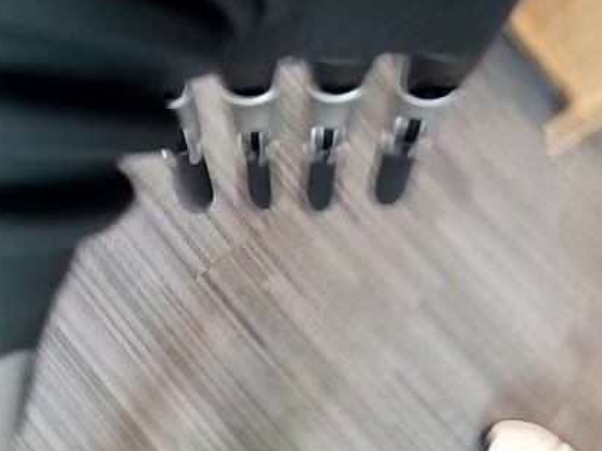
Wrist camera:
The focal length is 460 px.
Query: What distance separates the point at x=198, y=229 from the camera?
Result: 109.0 centimetres.
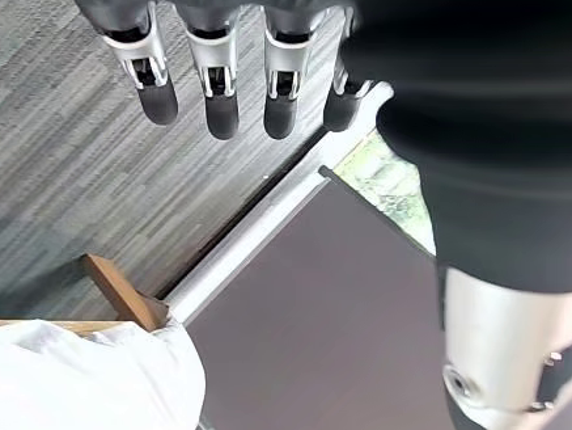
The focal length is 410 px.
Query: What distance separates the point at x=28, y=60 from the camera?
Result: 66.5 centimetres.
